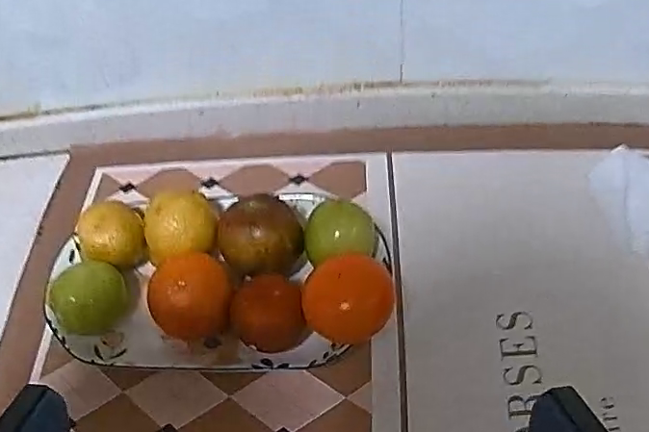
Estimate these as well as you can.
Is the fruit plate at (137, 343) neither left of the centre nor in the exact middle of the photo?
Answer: no
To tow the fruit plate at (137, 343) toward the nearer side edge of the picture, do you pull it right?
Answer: no
